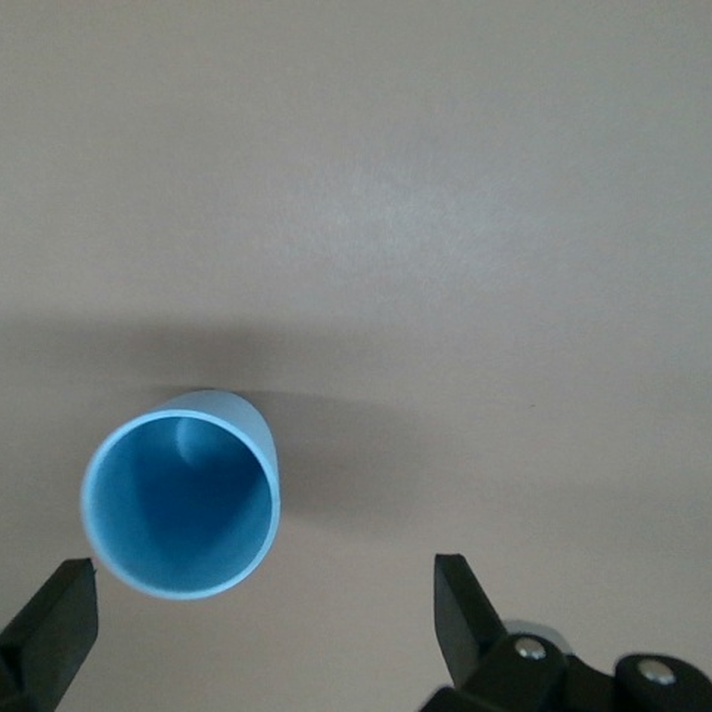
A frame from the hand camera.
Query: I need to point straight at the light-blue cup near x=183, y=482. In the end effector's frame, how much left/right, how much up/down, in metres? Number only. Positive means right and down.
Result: -0.054, 0.027
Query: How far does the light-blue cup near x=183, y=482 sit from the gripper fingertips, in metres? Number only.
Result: 0.164
